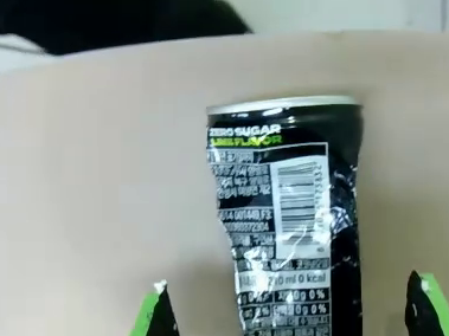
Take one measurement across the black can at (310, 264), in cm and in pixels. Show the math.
True size ≈ 3.4 cm
Opposite edges: (234, 265), (360, 264)
Size in pixels = √((360 - 234)² + (265 - 264)²) = 126 px
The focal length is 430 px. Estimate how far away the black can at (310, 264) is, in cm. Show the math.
Distance from the camera = focal length · true size / size in pixels = 430 · 3.4 / 126 = 11.6 cm
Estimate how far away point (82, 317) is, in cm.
14.5
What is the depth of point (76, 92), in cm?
13.8
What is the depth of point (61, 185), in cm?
14.1
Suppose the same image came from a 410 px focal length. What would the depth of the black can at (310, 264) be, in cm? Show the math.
Distance from the camera = focal length · true size / size in pixels = 410 · 3.4 / 126 = 11.1 cm
